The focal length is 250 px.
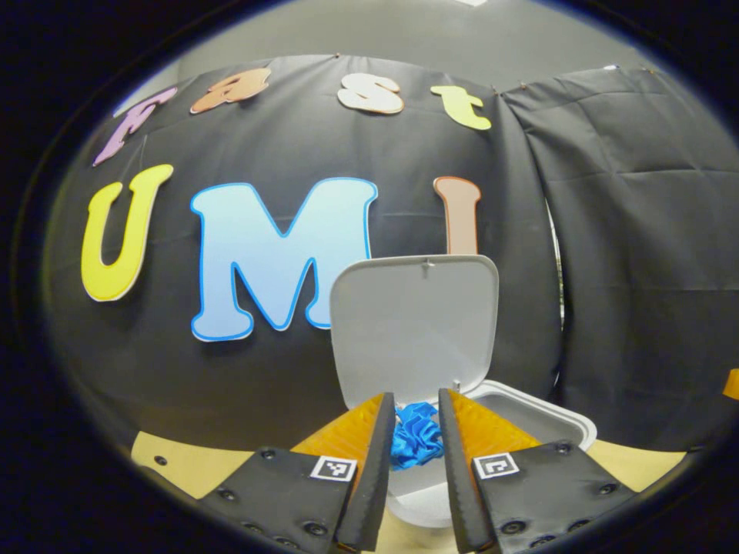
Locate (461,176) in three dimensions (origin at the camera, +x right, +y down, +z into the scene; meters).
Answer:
(0.229, -0.303, 0.563)

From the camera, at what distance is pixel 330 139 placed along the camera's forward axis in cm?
45.3

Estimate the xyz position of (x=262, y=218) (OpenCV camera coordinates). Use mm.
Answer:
(-197, -118, 408)

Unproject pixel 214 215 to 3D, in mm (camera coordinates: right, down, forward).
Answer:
(-295, -128, 382)

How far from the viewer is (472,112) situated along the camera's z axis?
0.598 m

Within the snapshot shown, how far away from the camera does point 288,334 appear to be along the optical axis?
424mm

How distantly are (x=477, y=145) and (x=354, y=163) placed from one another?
40.2cm

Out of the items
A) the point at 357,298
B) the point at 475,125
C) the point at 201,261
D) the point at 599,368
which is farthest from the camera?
the point at 475,125

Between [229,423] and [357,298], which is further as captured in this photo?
[229,423]

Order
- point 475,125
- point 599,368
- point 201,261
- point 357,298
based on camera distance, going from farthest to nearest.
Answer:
point 475,125, point 599,368, point 201,261, point 357,298

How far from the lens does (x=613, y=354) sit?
0.398m

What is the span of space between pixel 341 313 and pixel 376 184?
1.219ft

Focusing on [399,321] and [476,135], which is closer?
[399,321]

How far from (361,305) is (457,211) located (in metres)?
0.421

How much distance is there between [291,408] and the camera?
16.58 inches

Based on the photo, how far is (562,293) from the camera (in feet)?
1.973

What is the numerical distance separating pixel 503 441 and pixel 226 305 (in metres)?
0.448

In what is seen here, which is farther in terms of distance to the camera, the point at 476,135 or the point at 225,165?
the point at 476,135

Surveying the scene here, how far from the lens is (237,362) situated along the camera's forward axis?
15.52 inches

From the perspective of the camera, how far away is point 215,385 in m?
0.377

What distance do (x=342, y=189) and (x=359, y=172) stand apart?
0.230 ft

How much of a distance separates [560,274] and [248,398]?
914 mm

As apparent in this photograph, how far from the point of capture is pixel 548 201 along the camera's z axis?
62.0 cm
